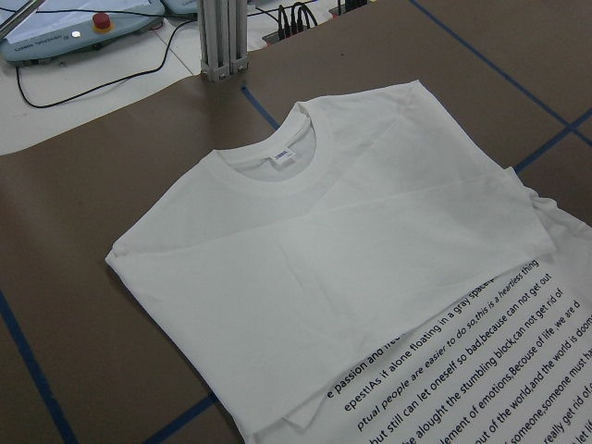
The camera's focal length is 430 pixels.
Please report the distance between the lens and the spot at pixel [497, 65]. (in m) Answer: about 0.741 meters
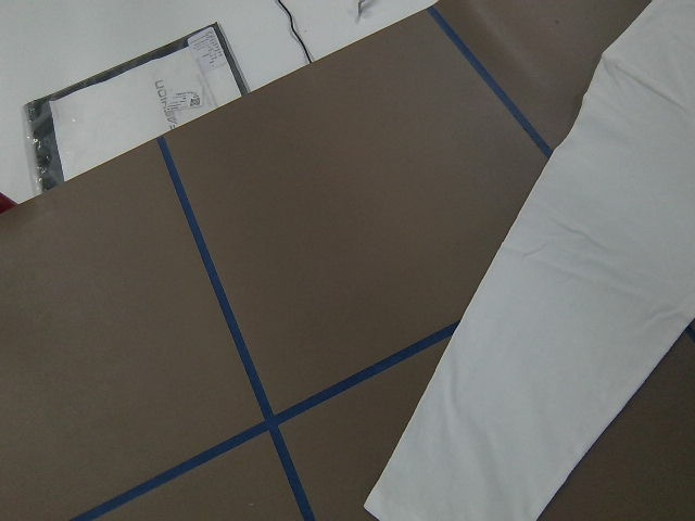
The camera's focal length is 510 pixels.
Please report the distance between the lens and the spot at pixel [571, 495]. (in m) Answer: about 0.441 meters
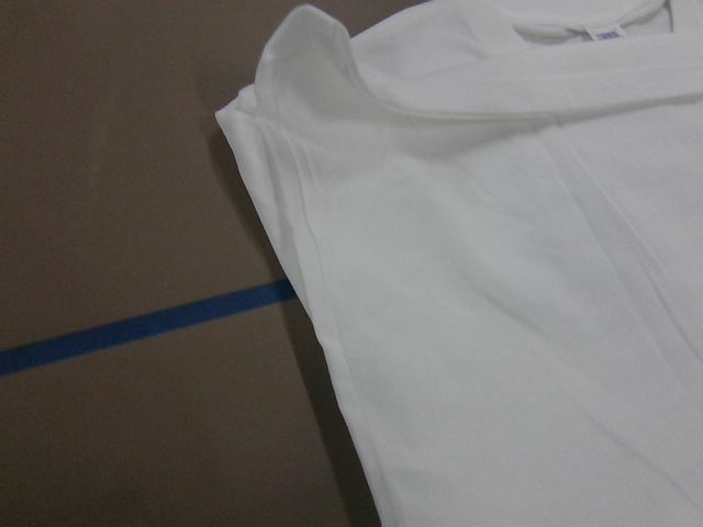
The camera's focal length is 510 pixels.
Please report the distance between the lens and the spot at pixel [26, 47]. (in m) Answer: about 0.241 meters
